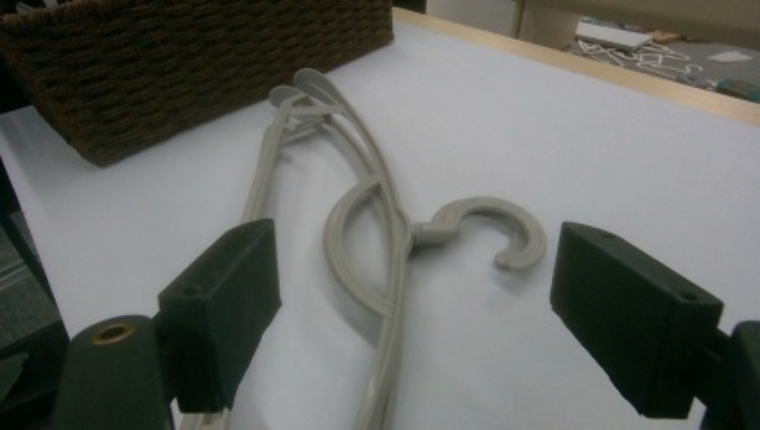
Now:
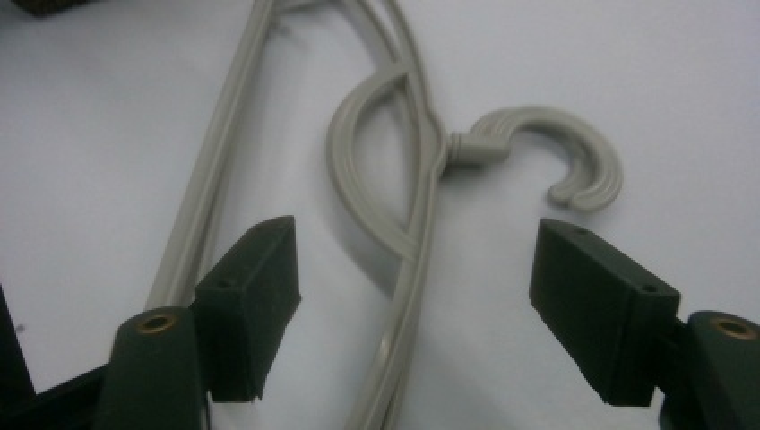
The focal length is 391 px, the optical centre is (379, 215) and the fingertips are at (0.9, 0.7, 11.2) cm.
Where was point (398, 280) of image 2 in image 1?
[381, 334]
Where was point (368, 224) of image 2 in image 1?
[356, 294]
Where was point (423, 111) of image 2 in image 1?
[393, 209]
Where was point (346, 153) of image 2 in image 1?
[338, 245]
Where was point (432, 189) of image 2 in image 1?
[402, 262]
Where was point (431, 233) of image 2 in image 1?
[404, 297]
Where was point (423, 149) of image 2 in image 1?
[395, 236]
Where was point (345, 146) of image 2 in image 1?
[337, 240]
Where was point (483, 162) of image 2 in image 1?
[442, 241]
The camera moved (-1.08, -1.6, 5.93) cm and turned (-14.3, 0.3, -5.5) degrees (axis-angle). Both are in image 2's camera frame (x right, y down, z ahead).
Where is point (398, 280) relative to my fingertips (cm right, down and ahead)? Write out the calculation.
In image 1: (381, 334)
Lens distortion: small
Corrected for the turn = (381, 334) rotated by (14.3, -0.3, 5.5) degrees = (373, 233)
Parallax in y = 233 - 280 = -47 px
Pixels from centre = 233 - 215 = 18 px
Depth = (focal length * move down - pixels from centre * move ahead) / parallax = (391 * (-1.6) - 18 * 5.93) / (-47) = (-625.6 - 106.74) / (-47) = -732.34 / (-47) = 15.6 cm
Right of the camera = (x - centre x) * depth / focal length = (398 - 379) * 15.6 / 391 = 0.8 cm
Down from the camera = (y - centre y) * depth / focal length = (280 - 215) * 15.6 / 391 = 2.6 cm
Offset = (right, down, depth) - fingertips = (0.8, 2.6, 15.6) - (0.9, 0.7, 11.2) = (-0.1, 1.9, 4.4) cm
If I closed now, would that point be between the fingertips? no
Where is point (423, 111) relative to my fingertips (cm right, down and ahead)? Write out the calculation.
In image 1: (393, 209)
Lens distortion: small
Corrected for the turn = (393, 209) rotated by (14.3, -0.3, 5.5) degrees = (397, 110)
Parallax in x = 397 - 423 = -26 px
Pixels from centre = 397 - 379 = 18 px
Depth = (focal length * move right - pixels from centre * move ahead) / parallax = (391 * (-1.08) - 18 * 5.93) / (-26) = (-422.28 - 106.74) / (-26) = -529.02 / (-26) = 20.3 cm
Right of the camera = (x - centre x) * depth / focal length = (423 - 379) * 20.3 / 391 = 2.3 cm
Down from the camera = (y - centre y) * depth / focal length = (111 - 215) * 20.3 / 391 = -5.4 cm
Offset = (right, down, depth) - fingertips = (2.3, -5.4, 20.3) - (0.9, 0.7, 11.2) = (1.4, -6.1, 9.1) cm
If I closed now, would that point be between the fingertips? no
